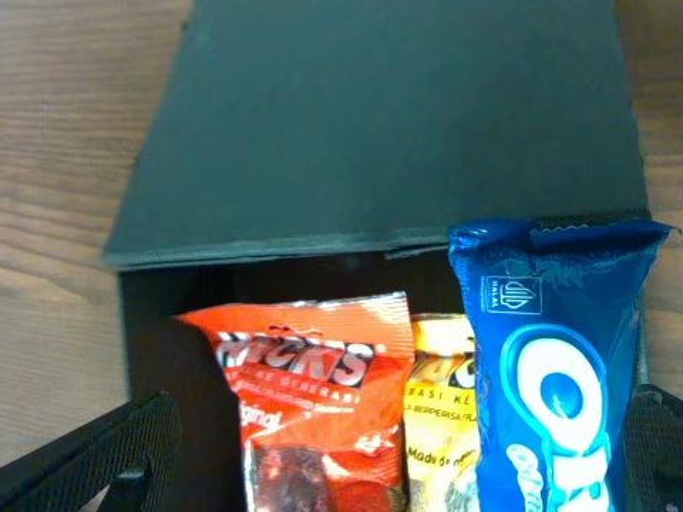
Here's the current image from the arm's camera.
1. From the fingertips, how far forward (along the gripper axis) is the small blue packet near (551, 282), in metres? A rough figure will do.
0.04 metres.
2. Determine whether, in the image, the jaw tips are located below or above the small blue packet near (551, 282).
Below.
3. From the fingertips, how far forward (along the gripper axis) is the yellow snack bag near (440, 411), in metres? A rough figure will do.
0.06 metres.
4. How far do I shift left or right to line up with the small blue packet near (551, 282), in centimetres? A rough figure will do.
Right by 4 centimetres.
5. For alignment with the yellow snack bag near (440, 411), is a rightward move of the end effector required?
Yes.
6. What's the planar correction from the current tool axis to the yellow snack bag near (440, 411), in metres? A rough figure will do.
Right by 0.02 metres, down by 0.06 metres.
